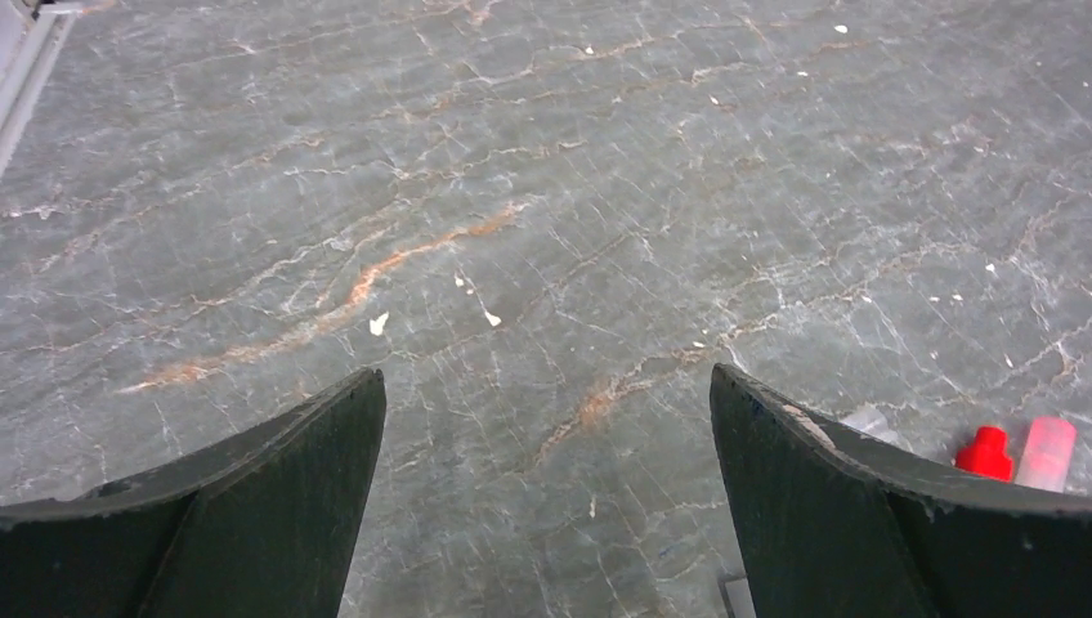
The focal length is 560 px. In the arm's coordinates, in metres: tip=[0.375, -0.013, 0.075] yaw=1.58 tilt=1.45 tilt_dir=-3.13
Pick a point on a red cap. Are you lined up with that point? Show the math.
Red cap: at (985, 452)
Going straight down, the gripper lands at: (552, 457)
Gap right in the image ≈ 0.154 m
Gap up in the image ≈ -0.003 m
Image right, in the arm's axes = (cos(yaw), sin(yaw)) = (cos(1.58), sin(1.58)) = (-0.009, 1.000)
Image up, in the arm's axes = (-sin(yaw), cos(yaw)) = (-1.000, -0.009)
Move = gap right * image right + gap up * image up = 0.154 * (-0.009, 1.000) + (-0.003) * (-1.000, -0.009) = (0.002, 0.154) m
Goal = tip + move = (0.375, -0.013) + (0.002, 0.154) = (0.377, 0.141) m
Length of the move = sqrt(0.002^2 + 0.154^2) = 0.154 m
Lined up (within 0.02 m)? 0.154 >= 0.02, so no
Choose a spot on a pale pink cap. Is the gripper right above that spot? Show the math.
Pale pink cap: at (1047, 452)
Going straight down, the gripper lands at: (552, 457)
Gap right in the image ≈ 0.177 m
Gap up in the image ≈ -0.004 m
Image right, in the arm's axes = (cos(yaw), sin(yaw)) = (cos(1.58), sin(1.58)) = (-0.009, 1.000)
Image up, in the arm's axes = (-sin(yaw), cos(yaw)) = (-1.000, -0.009)
Move = gap right * image right + gap up * image up = 0.177 * (-0.009, 1.000) + (-0.004) * (-1.000, -0.009) = (0.002, 0.177) m
Goal = tip + move = (0.375, -0.013) + (0.002, 0.177) = (0.377, 0.164) m
Length of the move = sqrt(0.002^2 + 0.177^2) = 0.177 m
Lined up (within 0.02 m)? 0.177 >= 0.02, so no
